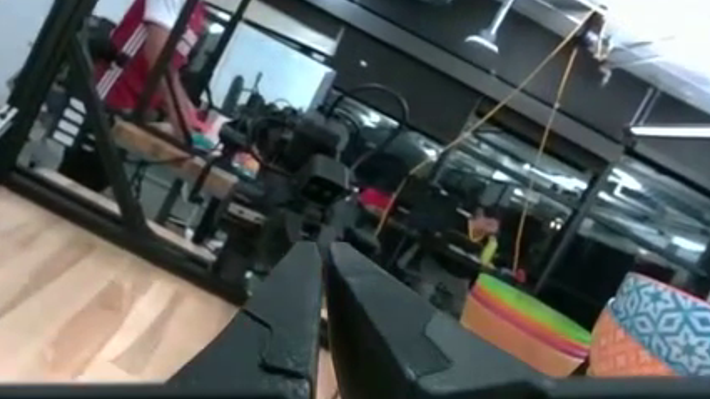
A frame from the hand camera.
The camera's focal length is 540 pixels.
**Which one is closer up, point <460, 151> or point <136, 378>?
1) point <136, 378>
2) point <460, 151>**
1

**am i right that point <697, 32> is further from camera than point <598, 189>
1) Yes
2) No**
2

**What's the distance to point <617, 232> from the camera position?
1) 23.88 m
2) 11.03 m
3) 2.35 m
4) 5.10 m**
4

**How far is it from point <598, 189> over to point <697, 32>?
1) 1.42 m
2) 2.46 m**
1

